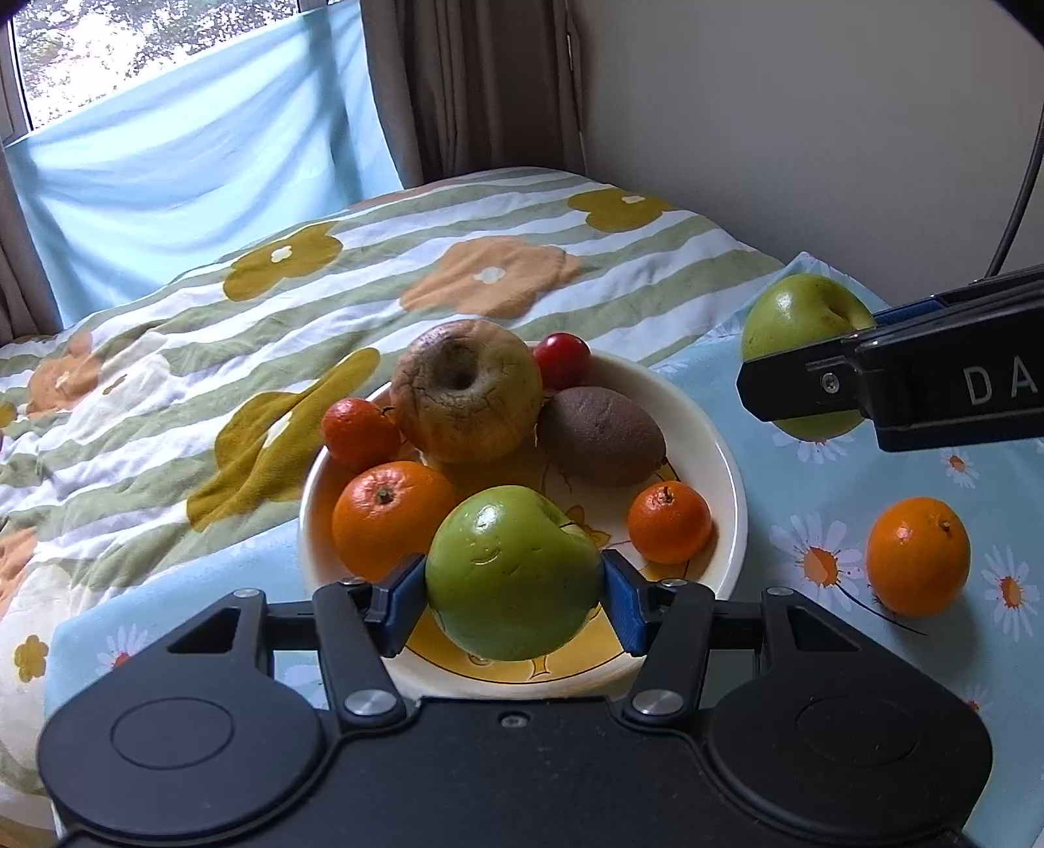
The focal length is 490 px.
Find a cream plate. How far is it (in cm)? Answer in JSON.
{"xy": [731, 496], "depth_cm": 19.3}
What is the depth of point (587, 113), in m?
1.12
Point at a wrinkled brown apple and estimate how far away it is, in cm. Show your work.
Location: (467, 392)
Edges: (398, 425), (535, 362)
Apparent size = sqrt((535 - 398)**2 + (425 - 362)**2) = 151 px
Actual size ~ 6.9 cm
Depth = focal length * actual size / apparent size = 490 * 6.9 / 151 = 22.4 cm
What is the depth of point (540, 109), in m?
1.16
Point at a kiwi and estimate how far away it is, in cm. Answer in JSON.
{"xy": [601, 438], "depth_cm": 21.6}
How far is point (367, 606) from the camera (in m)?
0.10
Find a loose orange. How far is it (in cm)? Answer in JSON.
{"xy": [917, 555], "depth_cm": 15.4}
